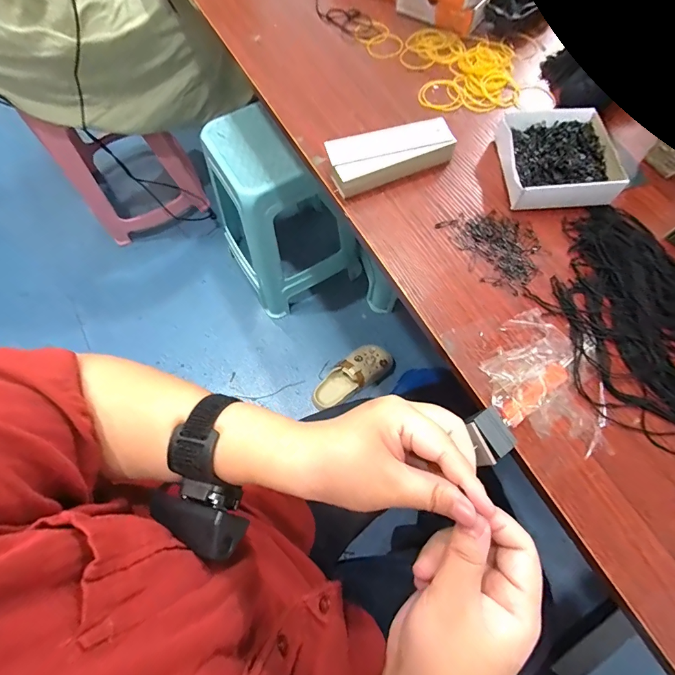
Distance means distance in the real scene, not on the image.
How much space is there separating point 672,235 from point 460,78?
0.948 ft

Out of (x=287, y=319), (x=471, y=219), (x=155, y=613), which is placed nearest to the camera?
(x=155, y=613)

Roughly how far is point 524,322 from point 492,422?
3.83 inches

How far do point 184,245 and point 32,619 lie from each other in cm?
119.2

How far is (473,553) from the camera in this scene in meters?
0.203

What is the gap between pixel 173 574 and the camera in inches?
8.31

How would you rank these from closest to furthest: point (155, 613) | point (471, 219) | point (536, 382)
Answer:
point (155, 613) < point (536, 382) < point (471, 219)

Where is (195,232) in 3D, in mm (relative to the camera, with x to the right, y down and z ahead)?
(-464, -345, 1198)

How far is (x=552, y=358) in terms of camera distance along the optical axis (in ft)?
0.980

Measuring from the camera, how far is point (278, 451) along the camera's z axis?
236mm

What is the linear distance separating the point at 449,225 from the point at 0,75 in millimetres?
1010

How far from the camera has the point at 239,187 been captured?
74.2cm

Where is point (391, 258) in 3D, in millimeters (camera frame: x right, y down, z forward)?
(50, -74, 340)

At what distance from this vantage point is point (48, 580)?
0.158m

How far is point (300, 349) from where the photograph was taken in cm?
111.9

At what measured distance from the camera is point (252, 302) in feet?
3.745

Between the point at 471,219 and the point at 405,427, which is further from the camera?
the point at 471,219

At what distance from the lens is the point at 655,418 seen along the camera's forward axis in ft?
0.924

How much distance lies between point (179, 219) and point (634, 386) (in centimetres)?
126.6

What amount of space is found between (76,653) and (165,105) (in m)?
1.101

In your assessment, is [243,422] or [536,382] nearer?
[243,422]

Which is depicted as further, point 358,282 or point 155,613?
point 358,282

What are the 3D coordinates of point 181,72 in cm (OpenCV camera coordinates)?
(-37.8, -64.1, 88.3)
